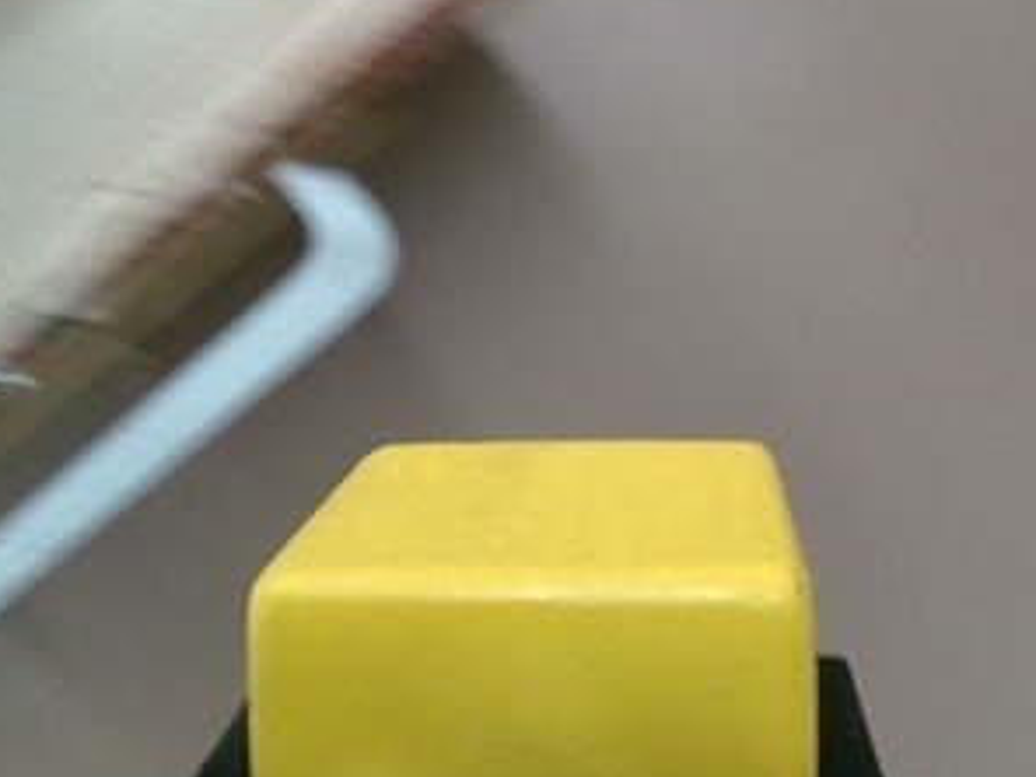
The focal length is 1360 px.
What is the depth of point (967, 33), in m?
0.515
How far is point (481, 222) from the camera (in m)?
0.503
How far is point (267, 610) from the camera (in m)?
0.118
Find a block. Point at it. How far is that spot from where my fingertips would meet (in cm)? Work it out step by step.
Where the fingertips would meet: pixel (570, 729), depth ≈ 16.4 cm
Block: pixel (530, 652), depth ≈ 11.6 cm
Forward = object depth − fingertip depth = 11.6 − 16.4 = -4.8 cm
Right of the fingertips ≈ 0.0 cm
Down from the fingertips ≈ -2.4 cm
Distance = √(forward² + right² + down²) = √((-4.8)² + 0.0² + (-2.4)²) = 5.4 cm
